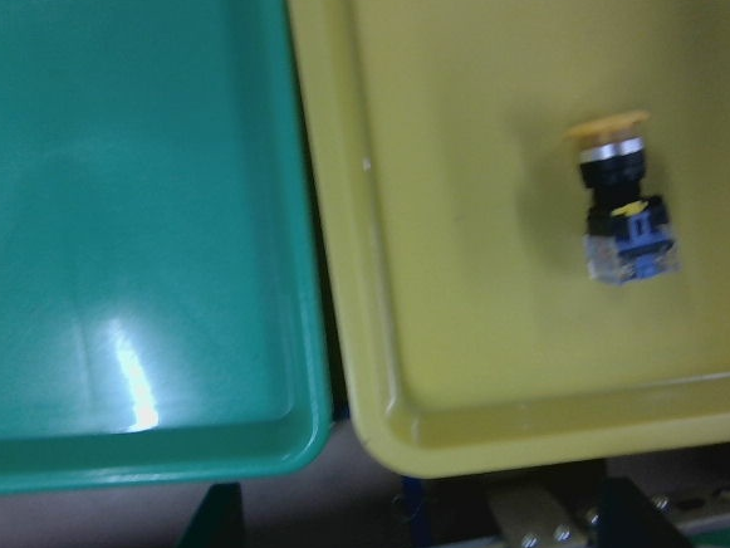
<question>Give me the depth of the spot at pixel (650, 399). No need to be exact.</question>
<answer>Its depth is about 30 cm.</answer>
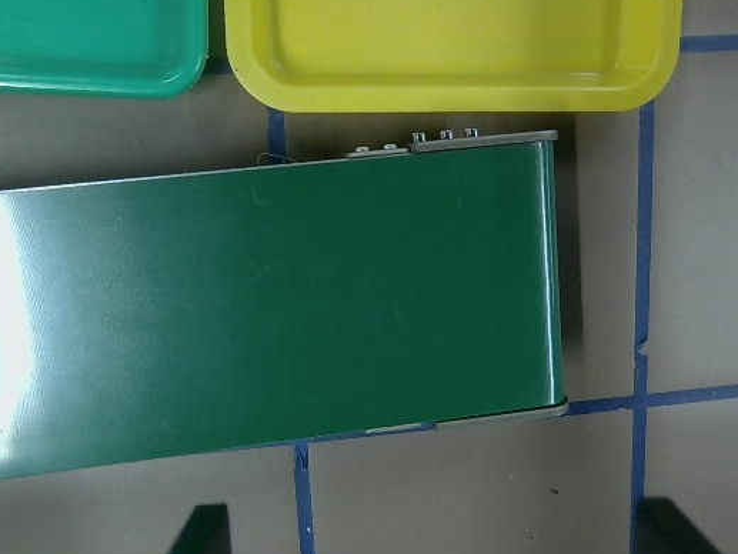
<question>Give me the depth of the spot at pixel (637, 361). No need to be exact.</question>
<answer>Its depth is about 46 cm.</answer>
